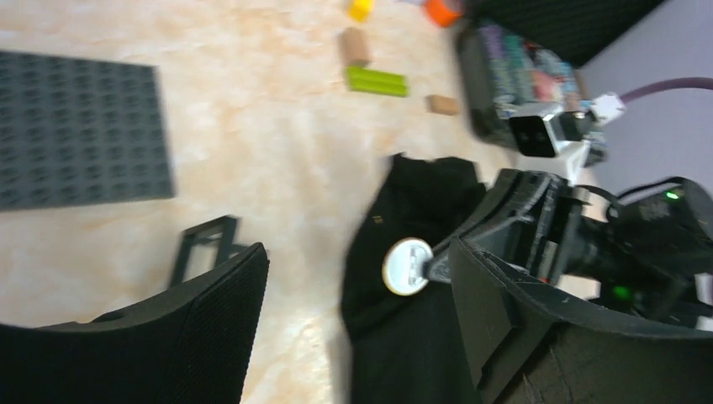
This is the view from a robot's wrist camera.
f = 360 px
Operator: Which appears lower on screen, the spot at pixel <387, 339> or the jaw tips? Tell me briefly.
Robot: In the image, the spot at pixel <387, 339> appears lower than the jaw tips.
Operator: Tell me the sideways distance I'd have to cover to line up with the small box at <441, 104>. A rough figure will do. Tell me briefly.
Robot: 119 mm to the right, more or less.
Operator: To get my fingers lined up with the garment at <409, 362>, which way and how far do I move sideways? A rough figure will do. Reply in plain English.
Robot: 45 mm to the right to line up with the garment.
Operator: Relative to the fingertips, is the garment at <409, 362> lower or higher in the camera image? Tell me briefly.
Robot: The garment at <409, 362> is lower in the camera image.
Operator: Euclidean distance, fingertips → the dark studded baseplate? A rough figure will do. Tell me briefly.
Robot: I'd put it at 268 mm.
